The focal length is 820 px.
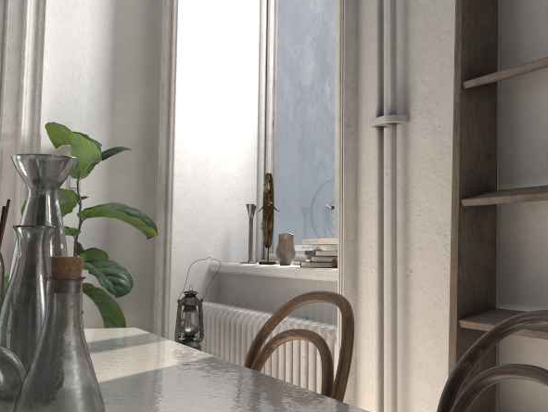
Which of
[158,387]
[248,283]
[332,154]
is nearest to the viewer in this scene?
[158,387]

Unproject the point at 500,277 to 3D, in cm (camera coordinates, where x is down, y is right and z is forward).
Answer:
(16, 50, 181)

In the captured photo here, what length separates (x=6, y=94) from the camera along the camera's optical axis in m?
4.23

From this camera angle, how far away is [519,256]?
1757mm

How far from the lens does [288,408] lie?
119 cm

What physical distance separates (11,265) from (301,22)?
111 inches

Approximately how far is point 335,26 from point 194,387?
102 inches

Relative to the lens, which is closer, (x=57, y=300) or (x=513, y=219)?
(x=57, y=300)

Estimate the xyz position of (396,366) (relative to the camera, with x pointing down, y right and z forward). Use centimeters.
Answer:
(41, 31, 214)

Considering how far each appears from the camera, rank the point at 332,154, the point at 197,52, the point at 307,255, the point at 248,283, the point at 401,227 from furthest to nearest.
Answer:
the point at 197,52 → the point at 248,283 → the point at 332,154 → the point at 307,255 → the point at 401,227

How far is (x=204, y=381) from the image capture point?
142cm

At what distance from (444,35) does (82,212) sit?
92.2 inches

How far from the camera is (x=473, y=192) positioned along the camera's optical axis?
5.87ft

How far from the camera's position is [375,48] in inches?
92.1

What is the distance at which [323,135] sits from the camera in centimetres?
375

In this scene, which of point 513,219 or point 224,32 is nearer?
point 513,219

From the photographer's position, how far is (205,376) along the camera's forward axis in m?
1.48

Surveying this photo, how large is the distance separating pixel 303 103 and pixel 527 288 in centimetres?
235

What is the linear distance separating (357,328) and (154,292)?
2.18 m

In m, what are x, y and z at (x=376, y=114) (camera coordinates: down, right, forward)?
(-0.25, 0.28, 2.24)

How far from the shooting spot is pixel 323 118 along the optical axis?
12.3ft

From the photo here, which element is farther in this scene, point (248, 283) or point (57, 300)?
point (248, 283)

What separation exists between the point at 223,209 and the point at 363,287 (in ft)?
6.47
